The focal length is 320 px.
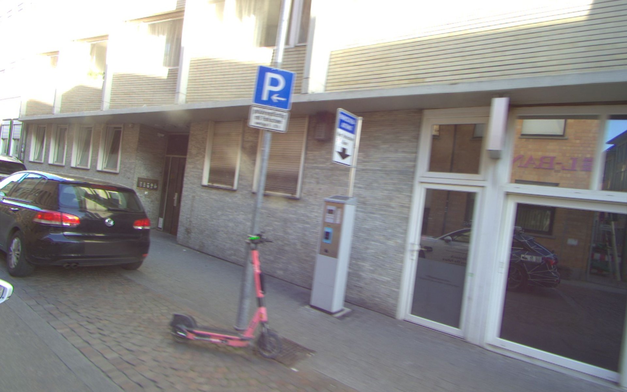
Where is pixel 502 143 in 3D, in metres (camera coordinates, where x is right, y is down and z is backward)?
(2.17, -0.68, -3.73)

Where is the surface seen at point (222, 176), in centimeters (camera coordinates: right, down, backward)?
(-218, -64, -760)

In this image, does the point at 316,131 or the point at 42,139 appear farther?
the point at 42,139

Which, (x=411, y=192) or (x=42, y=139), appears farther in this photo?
(x=42, y=139)

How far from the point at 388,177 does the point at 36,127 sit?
15539mm

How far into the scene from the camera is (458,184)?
14.7 ft

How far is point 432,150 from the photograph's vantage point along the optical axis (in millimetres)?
4760

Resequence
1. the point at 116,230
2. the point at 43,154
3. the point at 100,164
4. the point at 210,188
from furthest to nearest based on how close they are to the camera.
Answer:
the point at 43,154 > the point at 100,164 > the point at 210,188 > the point at 116,230

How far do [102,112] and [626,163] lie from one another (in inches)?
446

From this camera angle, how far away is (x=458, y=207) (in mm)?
4495

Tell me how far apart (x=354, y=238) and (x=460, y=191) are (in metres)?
1.73

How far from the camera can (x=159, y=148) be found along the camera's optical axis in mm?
10158

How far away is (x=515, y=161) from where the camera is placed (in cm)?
419

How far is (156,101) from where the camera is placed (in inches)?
335

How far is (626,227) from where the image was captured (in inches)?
144

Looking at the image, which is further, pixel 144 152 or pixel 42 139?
pixel 42 139

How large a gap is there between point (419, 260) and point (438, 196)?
93 cm

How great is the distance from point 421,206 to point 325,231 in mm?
1463

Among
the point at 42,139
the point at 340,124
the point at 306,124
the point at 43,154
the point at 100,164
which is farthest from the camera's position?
the point at 42,139

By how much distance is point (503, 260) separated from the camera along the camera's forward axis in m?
4.23

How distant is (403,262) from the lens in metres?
4.79

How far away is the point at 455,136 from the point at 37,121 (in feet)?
49.7

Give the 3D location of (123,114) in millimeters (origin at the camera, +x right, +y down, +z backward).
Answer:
(-5059, -2308, -8540)
